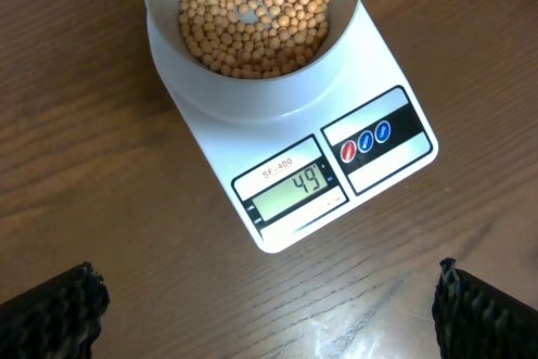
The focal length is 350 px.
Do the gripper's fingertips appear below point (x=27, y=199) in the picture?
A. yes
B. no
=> A.
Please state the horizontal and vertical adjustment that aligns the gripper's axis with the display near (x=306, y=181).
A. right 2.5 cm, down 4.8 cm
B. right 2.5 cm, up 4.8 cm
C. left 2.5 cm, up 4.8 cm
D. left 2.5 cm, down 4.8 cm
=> A.
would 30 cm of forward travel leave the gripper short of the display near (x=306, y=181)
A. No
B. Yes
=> A.
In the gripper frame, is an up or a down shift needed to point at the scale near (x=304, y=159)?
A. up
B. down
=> B.
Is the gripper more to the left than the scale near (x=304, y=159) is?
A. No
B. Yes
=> B.
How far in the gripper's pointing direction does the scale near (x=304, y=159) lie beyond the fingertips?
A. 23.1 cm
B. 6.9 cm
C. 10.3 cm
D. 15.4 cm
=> D.
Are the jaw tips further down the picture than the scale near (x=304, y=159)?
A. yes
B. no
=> A.
